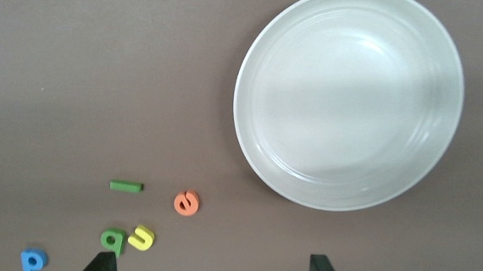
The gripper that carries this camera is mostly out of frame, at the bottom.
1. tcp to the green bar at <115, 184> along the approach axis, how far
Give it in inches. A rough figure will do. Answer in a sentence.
The remaining forward travel before the fingers are even with the green bar at <115, 184> is 7 in.
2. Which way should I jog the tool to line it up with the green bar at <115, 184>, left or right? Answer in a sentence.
With the gripper as reference, the green bar at <115, 184> sits to the left.
